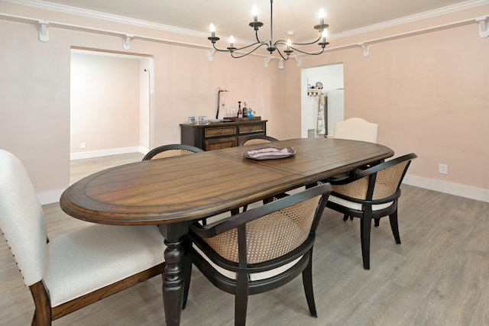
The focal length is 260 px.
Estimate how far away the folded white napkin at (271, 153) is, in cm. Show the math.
Opposite edges: (242, 155), (294, 151)
True span ≈ 38.5 cm
Span in the image = √((294 − 242)² + (155 − 151)²) = 52 px
Distance from the camera = focal length × true span / span in the image = 260 × 38.5 / 52 = 192.5 cm
